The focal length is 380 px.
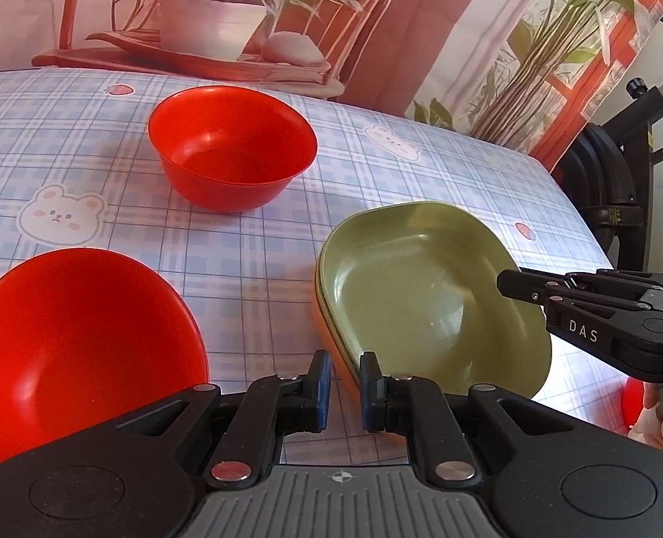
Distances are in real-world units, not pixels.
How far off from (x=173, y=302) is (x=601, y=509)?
0.164 meters

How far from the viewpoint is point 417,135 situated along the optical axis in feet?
1.449

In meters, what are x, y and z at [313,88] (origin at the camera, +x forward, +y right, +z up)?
(0.530, -0.028, 0.274)

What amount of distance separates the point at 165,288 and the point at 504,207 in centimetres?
38.1

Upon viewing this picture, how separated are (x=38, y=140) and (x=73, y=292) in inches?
7.71

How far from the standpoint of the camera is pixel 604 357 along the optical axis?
14.7cm

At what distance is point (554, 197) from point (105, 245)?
1.831 ft

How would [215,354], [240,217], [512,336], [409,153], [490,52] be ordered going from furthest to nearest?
1. [490,52]
2. [409,153]
3. [240,217]
4. [512,336]
5. [215,354]

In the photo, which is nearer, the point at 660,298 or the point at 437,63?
the point at 660,298

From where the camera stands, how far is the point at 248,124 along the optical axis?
286 millimetres

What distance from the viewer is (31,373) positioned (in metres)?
0.143

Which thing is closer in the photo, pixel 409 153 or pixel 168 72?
pixel 409 153

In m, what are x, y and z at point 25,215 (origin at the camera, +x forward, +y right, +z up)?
(0.201, -0.215, 0.037)

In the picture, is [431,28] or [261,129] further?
[431,28]

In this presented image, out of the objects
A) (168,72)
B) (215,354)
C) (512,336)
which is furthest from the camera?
(168,72)

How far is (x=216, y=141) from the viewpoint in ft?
0.936

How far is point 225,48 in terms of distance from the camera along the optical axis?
1.423ft

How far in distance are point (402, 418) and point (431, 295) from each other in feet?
0.496

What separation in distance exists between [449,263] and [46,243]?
27.4 cm

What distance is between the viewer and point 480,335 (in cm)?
23.7

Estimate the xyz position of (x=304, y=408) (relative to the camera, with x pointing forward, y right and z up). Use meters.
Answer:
(0.096, -0.007, -0.037)

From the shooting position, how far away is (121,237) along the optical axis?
8.75 inches

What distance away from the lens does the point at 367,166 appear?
1.175 ft
